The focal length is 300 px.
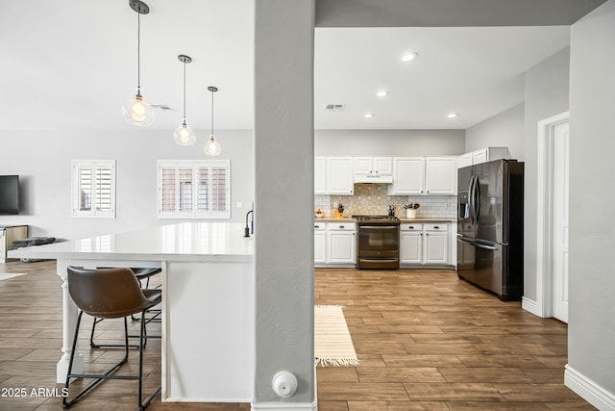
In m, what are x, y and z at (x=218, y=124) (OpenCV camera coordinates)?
(-1.72, -1.56, 5.80)

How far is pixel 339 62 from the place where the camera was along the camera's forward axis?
3219 mm

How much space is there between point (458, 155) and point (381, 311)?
3938 millimetres

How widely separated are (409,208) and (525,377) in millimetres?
3986

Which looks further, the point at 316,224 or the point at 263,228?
the point at 316,224

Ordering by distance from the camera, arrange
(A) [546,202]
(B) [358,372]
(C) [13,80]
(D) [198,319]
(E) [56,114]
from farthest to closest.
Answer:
(E) [56,114] > (C) [13,80] > (A) [546,202] > (B) [358,372] > (D) [198,319]

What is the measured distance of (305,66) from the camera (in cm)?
148

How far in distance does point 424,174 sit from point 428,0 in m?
4.27

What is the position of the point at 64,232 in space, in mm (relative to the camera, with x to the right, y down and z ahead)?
(-5017, 556, 6203)

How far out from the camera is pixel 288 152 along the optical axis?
1.49 metres

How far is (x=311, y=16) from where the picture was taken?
1481 mm

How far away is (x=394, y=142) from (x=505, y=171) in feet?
8.26

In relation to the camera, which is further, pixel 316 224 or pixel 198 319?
pixel 316 224

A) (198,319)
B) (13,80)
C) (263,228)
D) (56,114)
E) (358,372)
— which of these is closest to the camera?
(263,228)

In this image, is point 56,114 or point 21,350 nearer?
point 21,350

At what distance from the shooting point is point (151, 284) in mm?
4375

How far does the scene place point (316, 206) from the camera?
613cm

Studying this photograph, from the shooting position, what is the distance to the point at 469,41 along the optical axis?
279 cm

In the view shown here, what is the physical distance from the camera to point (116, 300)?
65.4 inches

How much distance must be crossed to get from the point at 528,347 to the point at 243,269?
8.03 ft

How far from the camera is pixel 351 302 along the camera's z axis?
3.59 metres

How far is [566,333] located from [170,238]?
361 centimetres

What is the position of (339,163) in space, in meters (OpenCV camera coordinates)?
(0.61, -0.80, 5.71)
